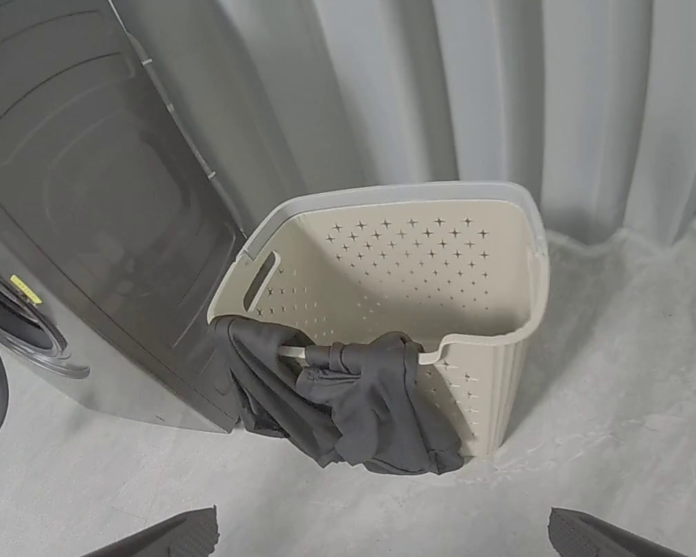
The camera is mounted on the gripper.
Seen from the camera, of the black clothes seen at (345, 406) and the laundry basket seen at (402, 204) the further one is the laundry basket.
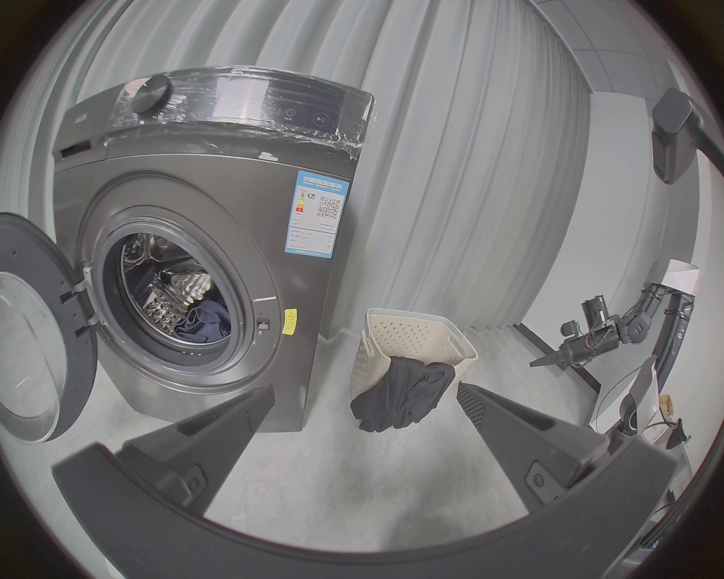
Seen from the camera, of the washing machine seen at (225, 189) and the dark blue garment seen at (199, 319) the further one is the dark blue garment.
